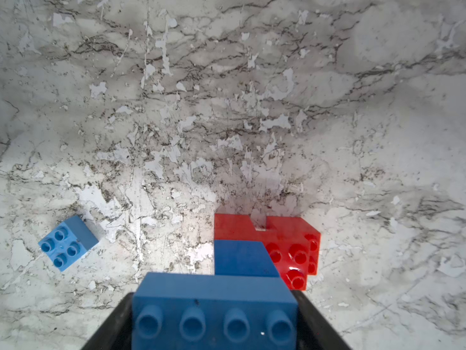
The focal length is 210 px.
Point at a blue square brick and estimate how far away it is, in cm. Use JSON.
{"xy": [242, 257], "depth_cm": 11.1}
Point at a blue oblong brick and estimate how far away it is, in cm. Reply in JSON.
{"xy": [214, 328], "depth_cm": 6.9}
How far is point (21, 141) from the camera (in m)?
0.192
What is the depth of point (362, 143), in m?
0.181
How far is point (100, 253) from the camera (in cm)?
20.5
